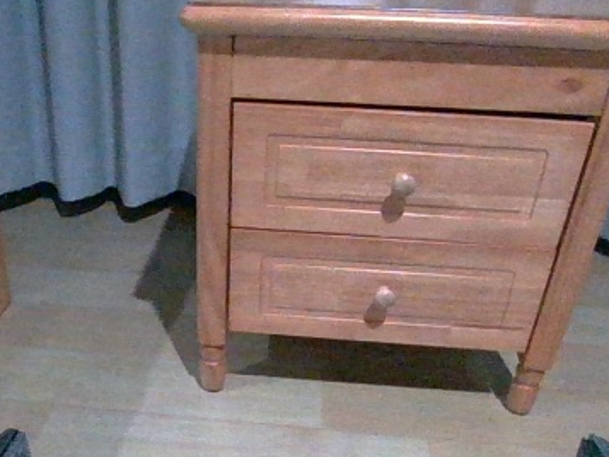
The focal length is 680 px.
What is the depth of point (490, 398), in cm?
92.7
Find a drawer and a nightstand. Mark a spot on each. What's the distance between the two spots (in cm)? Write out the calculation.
Drawer: pixel (319, 169), depth ≈ 72.3 cm
Nightstand: pixel (415, 137), depth ≈ 69.7 cm
Offset in the image plane ≈ 9.9 cm
Depth offset = 72.3 − 69.7 = 2.6 cm
Total distance = √(offset in the image plane² + depth offset²) = √(9.9² + 2.6²) = 10.2 cm
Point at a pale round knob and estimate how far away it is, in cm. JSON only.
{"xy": [403, 186], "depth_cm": 71.6}
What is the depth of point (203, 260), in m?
0.790
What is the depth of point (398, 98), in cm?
67.4
